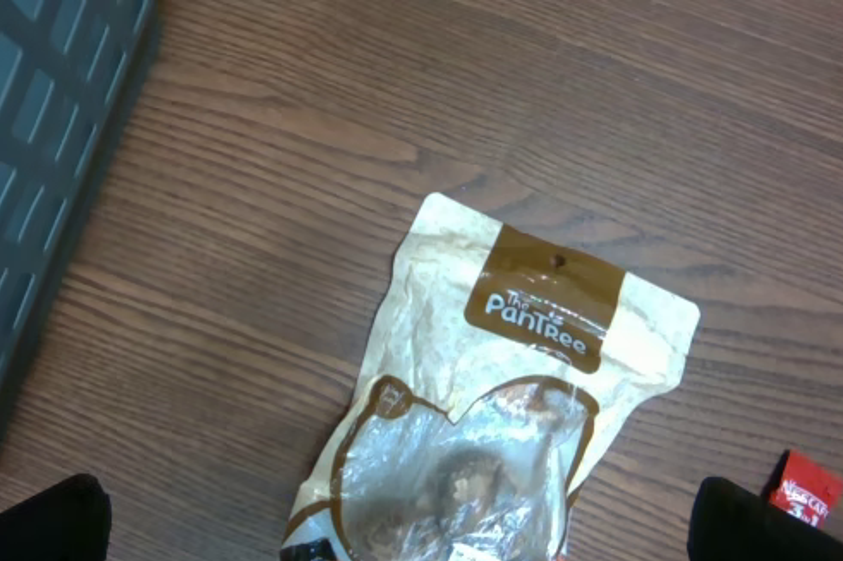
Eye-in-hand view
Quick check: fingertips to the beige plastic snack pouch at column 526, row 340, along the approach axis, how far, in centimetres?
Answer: 16.4 cm
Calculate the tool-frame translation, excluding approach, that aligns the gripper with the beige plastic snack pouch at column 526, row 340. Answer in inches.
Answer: right 2.5 in / down 2.3 in
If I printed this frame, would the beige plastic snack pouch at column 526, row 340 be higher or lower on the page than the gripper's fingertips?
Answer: higher
